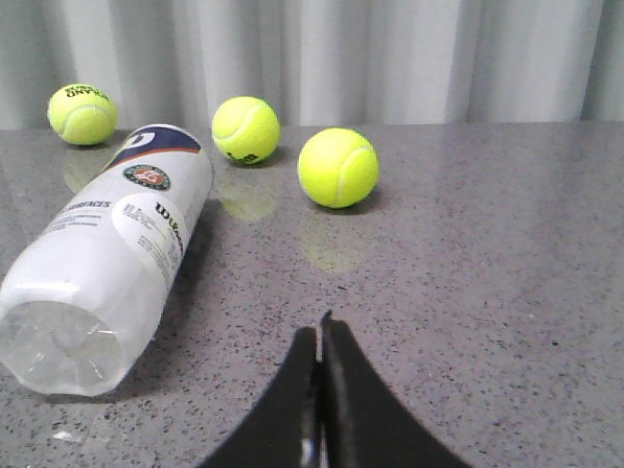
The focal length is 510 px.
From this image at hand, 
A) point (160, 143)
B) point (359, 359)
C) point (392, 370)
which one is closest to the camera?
point (359, 359)

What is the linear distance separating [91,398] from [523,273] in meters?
0.276

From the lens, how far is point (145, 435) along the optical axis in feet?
0.780

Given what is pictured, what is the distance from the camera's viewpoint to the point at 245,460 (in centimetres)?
6.7

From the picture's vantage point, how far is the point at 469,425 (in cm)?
24.1

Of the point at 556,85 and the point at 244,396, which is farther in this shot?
the point at 556,85

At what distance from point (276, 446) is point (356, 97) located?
0.619 metres

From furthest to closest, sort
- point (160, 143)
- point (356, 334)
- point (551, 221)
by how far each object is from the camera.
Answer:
point (551, 221) > point (160, 143) > point (356, 334)

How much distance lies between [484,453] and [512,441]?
1.6 centimetres

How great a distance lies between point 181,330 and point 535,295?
22.2 cm

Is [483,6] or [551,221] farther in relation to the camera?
[483,6]

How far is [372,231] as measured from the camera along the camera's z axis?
0.406 metres

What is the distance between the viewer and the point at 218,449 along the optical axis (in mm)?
70

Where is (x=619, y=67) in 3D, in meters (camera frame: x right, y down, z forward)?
(0.385, -0.209, 0.645)

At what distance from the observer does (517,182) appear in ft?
1.621

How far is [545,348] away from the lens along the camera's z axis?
0.941 feet

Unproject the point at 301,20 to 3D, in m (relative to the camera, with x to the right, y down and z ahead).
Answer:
(-0.012, -0.250, 0.599)

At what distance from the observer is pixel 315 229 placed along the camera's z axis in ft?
1.338

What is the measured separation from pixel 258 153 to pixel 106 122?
0.184m

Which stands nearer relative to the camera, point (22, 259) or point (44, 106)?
point (22, 259)

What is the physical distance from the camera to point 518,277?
13.72 inches

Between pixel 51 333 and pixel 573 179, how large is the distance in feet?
1.526

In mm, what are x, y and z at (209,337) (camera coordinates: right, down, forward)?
(-58, 59, 295)
